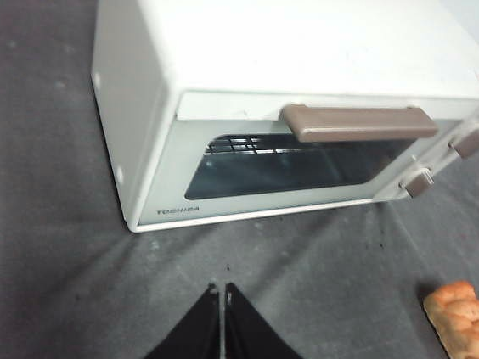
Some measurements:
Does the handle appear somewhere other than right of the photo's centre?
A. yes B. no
B
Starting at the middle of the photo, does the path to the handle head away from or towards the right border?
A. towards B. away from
A
